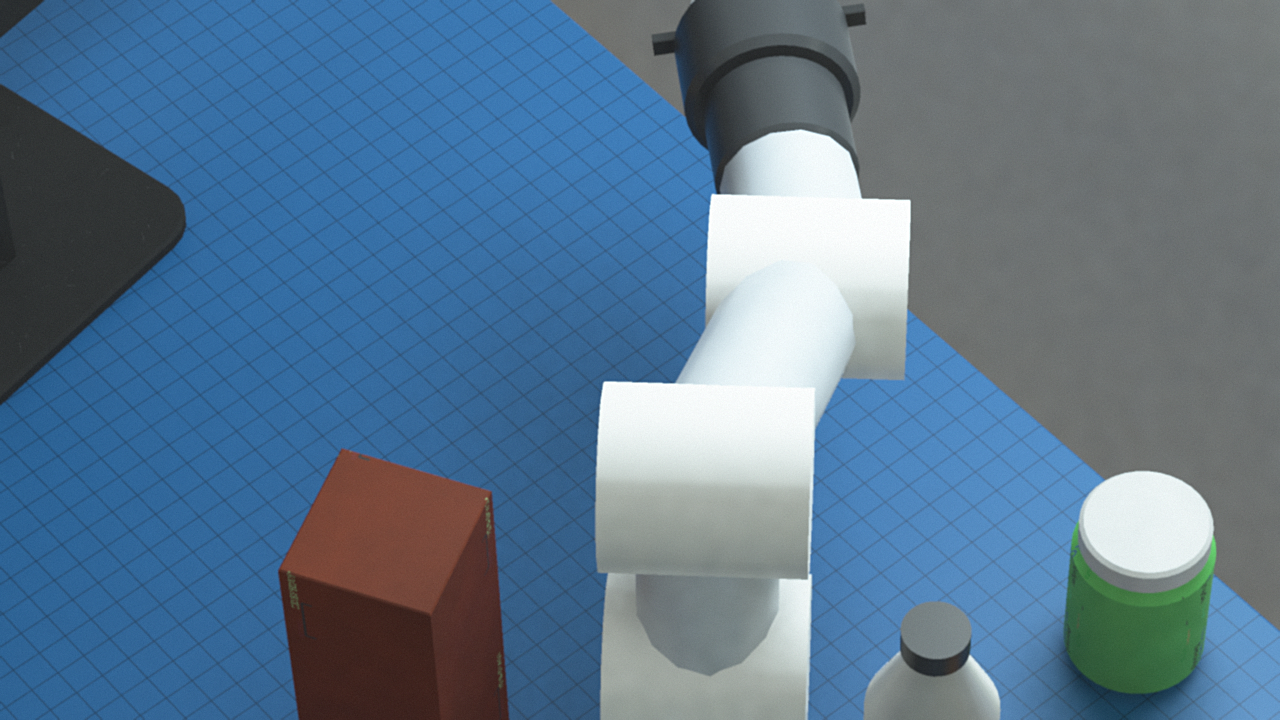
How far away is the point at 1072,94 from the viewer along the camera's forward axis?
2.729 m

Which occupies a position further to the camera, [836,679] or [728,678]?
[836,679]

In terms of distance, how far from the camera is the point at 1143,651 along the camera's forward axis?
82.46 inches

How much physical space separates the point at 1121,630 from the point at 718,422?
0.302m

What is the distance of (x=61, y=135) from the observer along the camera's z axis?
2.348 meters

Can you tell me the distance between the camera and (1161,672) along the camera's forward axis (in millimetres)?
2110

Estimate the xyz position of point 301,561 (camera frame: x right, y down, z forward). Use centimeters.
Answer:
(-14.5, 8.6, 194.6)

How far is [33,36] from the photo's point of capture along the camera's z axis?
2.406 metres

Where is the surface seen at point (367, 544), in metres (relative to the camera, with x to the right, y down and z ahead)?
(-0.117, 0.079, 1.951)

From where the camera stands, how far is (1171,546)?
2.063 m

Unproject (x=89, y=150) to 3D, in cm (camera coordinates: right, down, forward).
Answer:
(-28.3, -10.8, 234.1)

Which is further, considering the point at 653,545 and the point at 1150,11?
the point at 1150,11

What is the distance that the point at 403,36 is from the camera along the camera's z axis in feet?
7.876

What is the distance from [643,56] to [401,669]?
1247 millimetres

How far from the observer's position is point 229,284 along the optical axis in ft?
7.533

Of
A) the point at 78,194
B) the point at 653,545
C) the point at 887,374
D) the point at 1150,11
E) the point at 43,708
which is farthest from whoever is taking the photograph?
the point at 1150,11

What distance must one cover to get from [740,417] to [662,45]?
1.052 ft

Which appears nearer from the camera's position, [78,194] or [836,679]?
[836,679]

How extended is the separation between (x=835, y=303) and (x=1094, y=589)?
0.671 ft

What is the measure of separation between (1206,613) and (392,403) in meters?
0.420

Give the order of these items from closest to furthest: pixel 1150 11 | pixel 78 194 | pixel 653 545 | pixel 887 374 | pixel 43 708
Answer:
pixel 653 545 < pixel 887 374 < pixel 43 708 < pixel 78 194 < pixel 1150 11

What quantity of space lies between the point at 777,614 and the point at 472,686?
160 mm

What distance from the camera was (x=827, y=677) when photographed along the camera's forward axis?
7.013 ft
